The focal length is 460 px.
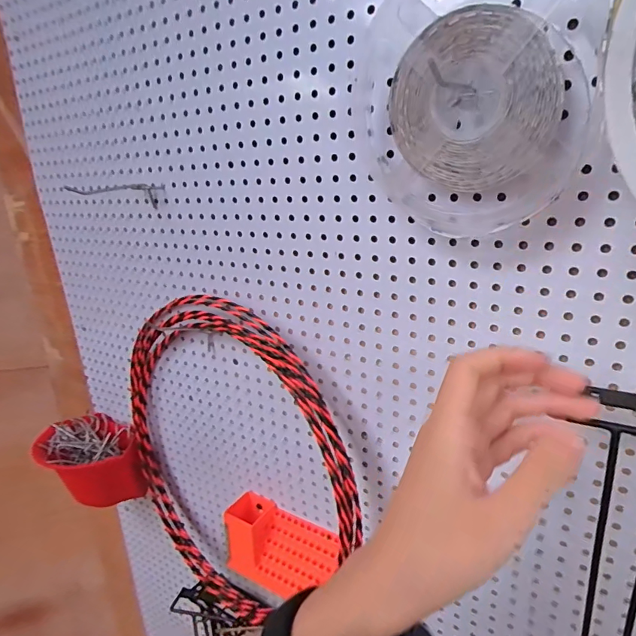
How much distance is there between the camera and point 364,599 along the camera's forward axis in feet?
0.678

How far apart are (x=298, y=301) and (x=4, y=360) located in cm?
69.2

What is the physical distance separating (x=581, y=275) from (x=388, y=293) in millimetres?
142

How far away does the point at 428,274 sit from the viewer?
360 mm

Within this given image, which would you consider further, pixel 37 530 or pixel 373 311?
pixel 37 530

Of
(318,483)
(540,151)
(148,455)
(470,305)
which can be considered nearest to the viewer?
(540,151)

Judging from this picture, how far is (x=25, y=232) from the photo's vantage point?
0.631m

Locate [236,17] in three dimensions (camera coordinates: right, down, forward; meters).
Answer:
(-0.068, -0.250, 0.382)

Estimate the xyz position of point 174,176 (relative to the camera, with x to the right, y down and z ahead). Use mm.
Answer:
(-146, -144, 466)

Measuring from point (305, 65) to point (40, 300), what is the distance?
0.574 metres

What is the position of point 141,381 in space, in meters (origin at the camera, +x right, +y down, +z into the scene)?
(-0.228, 0.082, 0.593)

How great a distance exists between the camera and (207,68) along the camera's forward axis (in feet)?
1.344

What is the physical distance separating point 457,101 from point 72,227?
0.508 m

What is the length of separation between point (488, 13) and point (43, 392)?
81.6 cm

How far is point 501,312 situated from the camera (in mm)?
339

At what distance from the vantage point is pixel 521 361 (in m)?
0.225

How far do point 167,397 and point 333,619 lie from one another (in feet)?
1.423

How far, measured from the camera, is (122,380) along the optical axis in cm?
64.1

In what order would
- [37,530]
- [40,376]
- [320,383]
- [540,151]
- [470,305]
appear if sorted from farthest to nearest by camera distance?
1. [37,530]
2. [40,376]
3. [320,383]
4. [470,305]
5. [540,151]

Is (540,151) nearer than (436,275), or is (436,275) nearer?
(540,151)

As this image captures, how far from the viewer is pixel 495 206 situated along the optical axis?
315 millimetres

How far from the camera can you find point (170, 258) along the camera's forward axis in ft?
1.677
